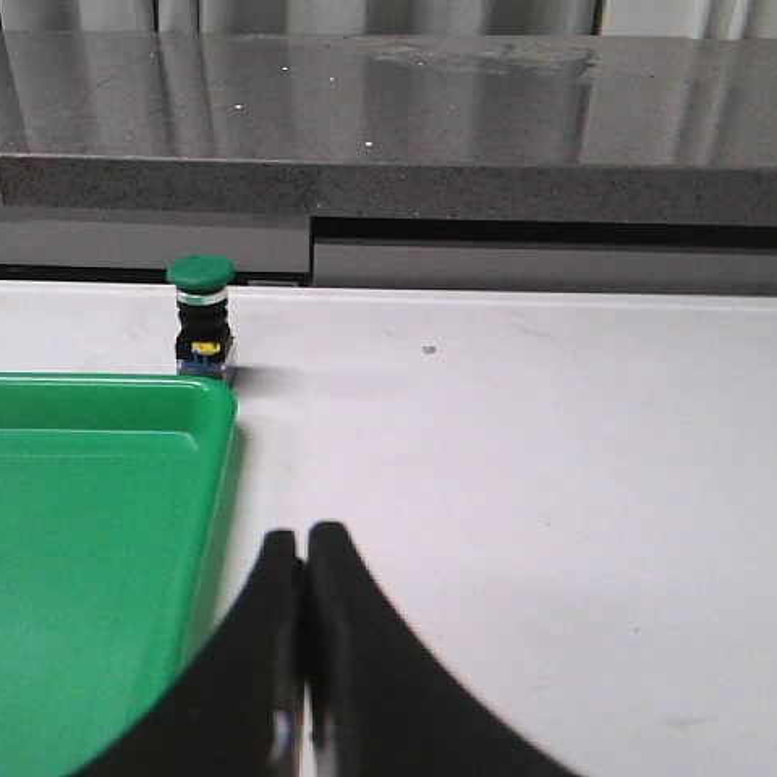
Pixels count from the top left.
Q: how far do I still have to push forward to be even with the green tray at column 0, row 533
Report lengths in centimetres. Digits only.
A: 22.4
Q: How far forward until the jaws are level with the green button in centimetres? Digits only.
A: 32.9
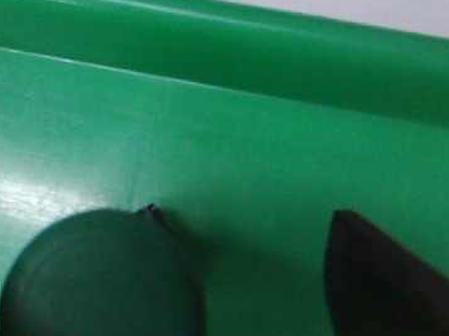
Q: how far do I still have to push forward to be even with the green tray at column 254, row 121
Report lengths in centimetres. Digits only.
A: 7.2
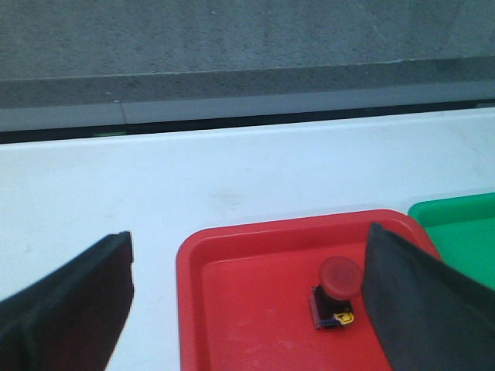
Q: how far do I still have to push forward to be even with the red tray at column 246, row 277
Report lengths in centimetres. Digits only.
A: 22.9
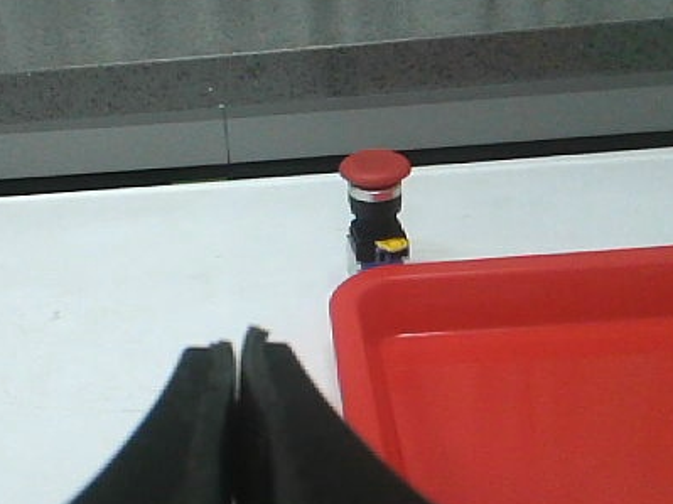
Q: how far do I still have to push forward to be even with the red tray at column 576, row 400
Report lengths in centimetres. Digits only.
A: 22.1
